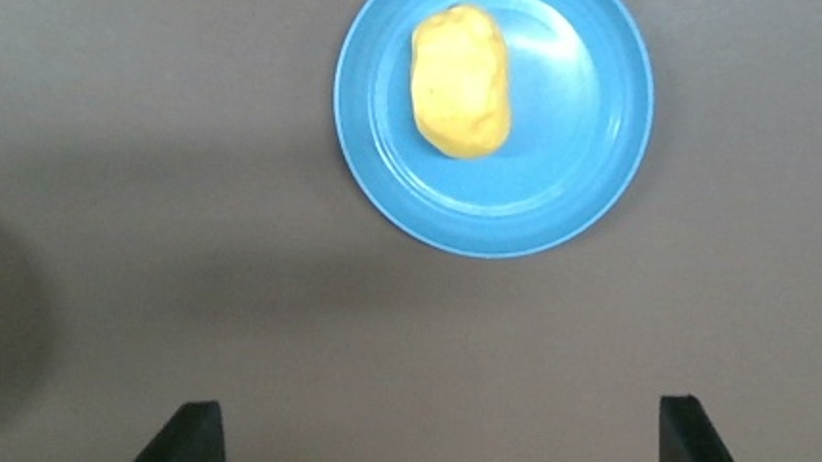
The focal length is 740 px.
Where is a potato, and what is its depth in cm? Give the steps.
Position in the image: (458, 81)
Opposite edges: (460, 4), (460, 158)
Size in pixels = 158 - 4 = 154 px
Physical size ≈ 9.0 cm
Distance from the camera = focal length × physical size / size in pixels = 740 × 9.0 / 154 = 43.2 cm
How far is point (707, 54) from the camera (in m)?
0.476
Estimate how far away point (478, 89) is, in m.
0.427
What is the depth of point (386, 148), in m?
0.472
